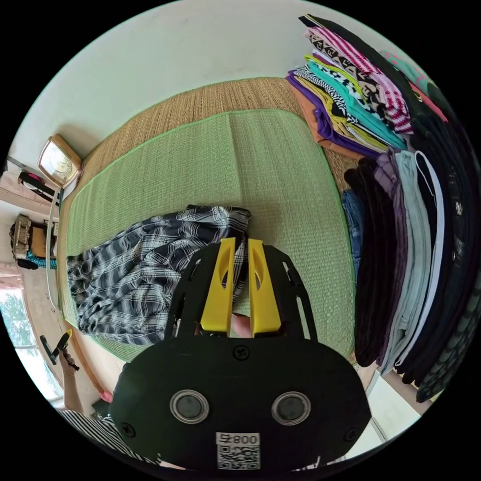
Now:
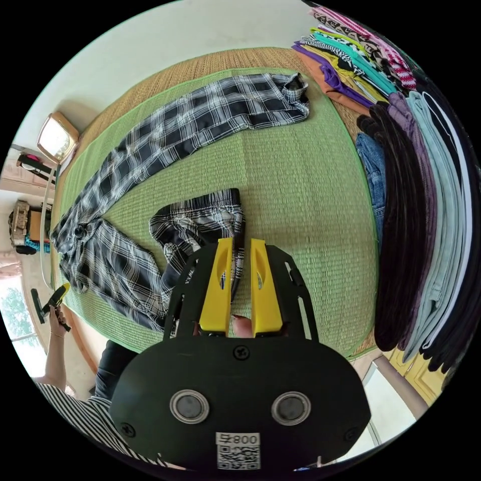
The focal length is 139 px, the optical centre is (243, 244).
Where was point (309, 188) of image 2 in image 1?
[298, 247]
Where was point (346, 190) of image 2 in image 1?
[329, 244]
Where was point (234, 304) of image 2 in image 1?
hidden
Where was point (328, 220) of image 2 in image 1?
[312, 272]
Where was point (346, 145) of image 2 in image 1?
[333, 199]
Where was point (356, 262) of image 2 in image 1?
[335, 301]
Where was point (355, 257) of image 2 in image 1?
[335, 297]
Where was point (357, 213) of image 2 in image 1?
[337, 262]
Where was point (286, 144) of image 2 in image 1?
[280, 207]
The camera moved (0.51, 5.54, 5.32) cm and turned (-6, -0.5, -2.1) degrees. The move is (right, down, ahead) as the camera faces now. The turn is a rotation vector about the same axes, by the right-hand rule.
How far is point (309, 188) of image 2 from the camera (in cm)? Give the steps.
In image 1: (298, 247)
Lens distortion: too large to triangulate
Estimated depth ≈ 15.3 cm
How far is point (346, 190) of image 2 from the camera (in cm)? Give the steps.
In image 1: (329, 244)
Lens distortion: too large to triangulate
Estimated depth ≈ 14.6 cm
